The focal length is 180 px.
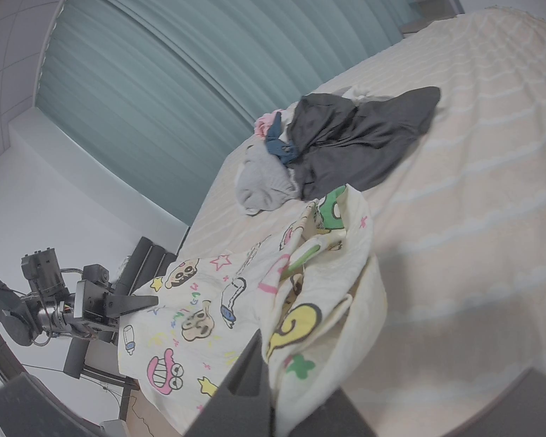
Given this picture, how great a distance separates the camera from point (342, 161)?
12.13 inches

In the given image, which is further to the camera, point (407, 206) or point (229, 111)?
point (229, 111)

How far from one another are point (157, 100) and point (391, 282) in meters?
1.922

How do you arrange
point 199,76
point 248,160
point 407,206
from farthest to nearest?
point 199,76 → point 248,160 → point 407,206

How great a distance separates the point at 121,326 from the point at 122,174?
2.355m

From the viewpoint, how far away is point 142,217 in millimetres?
1912

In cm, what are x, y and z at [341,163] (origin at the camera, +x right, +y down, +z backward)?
(12.2, -9.9, -31.0)

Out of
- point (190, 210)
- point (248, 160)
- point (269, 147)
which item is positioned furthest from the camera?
point (190, 210)

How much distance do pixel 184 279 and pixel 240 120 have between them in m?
1.530

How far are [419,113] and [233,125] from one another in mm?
1495

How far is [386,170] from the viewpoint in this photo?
0.259 meters

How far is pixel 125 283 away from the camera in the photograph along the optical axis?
1492mm

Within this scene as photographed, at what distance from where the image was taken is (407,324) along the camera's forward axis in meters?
0.137

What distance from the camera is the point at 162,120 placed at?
1.409 metres

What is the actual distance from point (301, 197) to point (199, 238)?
0.486 metres

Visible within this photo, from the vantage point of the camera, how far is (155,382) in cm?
11.6

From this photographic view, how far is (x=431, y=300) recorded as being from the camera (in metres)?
0.133

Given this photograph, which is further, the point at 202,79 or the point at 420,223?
the point at 202,79

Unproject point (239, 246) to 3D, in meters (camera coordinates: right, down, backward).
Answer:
(-0.081, 0.068, -0.440)

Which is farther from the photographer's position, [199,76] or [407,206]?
[199,76]

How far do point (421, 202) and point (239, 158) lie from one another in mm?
992

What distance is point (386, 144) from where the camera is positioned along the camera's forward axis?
0.866 ft

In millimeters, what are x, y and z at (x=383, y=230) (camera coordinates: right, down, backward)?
(144, 14, -216)
